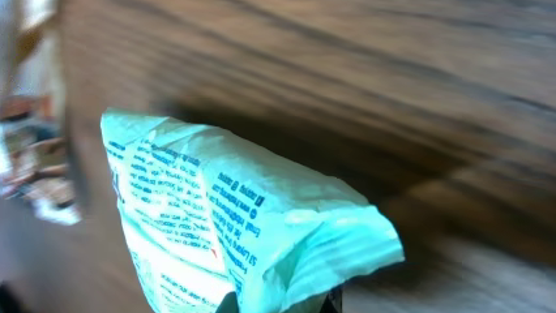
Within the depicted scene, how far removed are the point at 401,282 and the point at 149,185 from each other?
7.5 centimetres

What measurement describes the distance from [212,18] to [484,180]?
0.285 feet

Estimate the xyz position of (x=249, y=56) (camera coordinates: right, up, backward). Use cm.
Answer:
(-0.8, 2.8, -12.0)

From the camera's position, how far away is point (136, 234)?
5.36 inches

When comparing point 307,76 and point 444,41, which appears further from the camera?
point 307,76

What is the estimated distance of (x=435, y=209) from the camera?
0.096m

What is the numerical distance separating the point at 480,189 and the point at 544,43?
0.031 metres

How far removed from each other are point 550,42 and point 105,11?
5.89 inches

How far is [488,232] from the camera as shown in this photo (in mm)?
89

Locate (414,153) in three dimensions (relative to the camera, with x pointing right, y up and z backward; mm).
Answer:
(31, 1, -95)

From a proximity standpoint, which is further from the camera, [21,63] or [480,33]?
[21,63]

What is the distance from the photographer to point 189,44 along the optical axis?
0.136 m

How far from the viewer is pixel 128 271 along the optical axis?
0.746 feet

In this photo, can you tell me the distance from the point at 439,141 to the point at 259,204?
41 millimetres

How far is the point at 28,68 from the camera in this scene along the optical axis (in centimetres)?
19.3

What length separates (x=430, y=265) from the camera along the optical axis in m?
0.101

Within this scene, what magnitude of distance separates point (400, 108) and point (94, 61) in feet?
0.455

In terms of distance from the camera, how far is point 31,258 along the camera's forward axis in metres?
0.359

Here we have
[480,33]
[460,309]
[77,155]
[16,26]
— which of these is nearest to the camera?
[480,33]

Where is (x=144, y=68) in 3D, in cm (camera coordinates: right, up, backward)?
(-4.9, 3.2, -15.8)

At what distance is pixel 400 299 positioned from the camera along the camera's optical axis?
111mm

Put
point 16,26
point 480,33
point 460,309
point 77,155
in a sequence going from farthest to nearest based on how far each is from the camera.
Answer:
point 77,155 → point 16,26 → point 460,309 → point 480,33

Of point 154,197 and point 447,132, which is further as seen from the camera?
point 154,197
